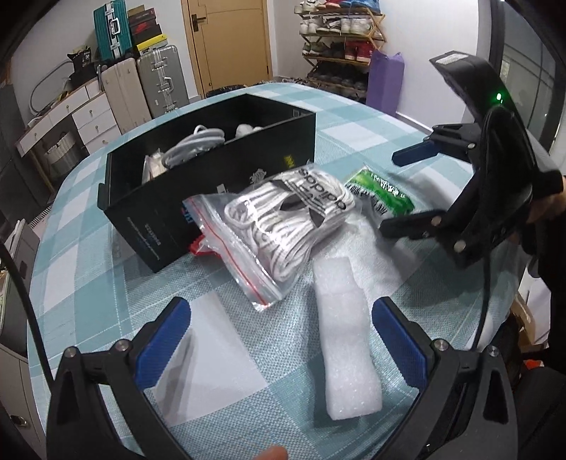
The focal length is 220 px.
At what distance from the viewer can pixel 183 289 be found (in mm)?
146

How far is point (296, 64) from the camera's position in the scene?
5.798ft

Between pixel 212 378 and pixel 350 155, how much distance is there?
0.266m

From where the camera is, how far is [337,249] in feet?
0.529

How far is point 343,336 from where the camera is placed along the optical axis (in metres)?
0.097

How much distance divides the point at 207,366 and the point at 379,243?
15.4cm

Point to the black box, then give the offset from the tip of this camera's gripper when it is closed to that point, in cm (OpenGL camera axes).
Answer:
(171, 215), offset (-7.6, 4.9, -0.6)

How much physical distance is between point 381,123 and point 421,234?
28.8 cm

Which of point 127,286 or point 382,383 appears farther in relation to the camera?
point 127,286

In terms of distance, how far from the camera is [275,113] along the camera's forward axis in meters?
0.194

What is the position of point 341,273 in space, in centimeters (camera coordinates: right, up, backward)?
(3.4, -2.2, -12.0)

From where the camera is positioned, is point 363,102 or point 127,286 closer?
point 127,286

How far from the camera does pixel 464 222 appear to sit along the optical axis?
0.334ft

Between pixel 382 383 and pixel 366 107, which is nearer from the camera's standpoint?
pixel 382 383

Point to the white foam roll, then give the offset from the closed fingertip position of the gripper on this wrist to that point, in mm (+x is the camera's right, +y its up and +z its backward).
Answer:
(345, 336), offset (32, -15, 34)

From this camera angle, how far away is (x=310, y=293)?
141 mm

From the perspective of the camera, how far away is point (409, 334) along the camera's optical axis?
0.229 feet

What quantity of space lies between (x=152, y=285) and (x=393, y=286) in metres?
0.184

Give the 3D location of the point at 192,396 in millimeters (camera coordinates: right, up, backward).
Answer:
(-55, -99, -98)

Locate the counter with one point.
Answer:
[85, 269]
